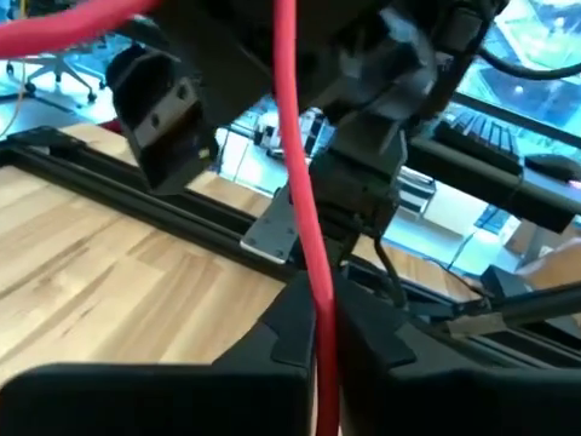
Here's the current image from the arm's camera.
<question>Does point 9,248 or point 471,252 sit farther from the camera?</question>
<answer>Point 471,252.</answer>
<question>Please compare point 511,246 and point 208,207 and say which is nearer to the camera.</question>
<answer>Point 208,207.</answer>
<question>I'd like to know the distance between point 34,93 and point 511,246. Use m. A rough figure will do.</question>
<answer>About 3.6 m.</answer>
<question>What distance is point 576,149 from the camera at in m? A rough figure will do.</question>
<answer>About 2.8 m.</answer>
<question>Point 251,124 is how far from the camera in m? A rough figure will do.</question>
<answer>About 3.2 m.</answer>
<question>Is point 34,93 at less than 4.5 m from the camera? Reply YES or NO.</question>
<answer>YES.</answer>
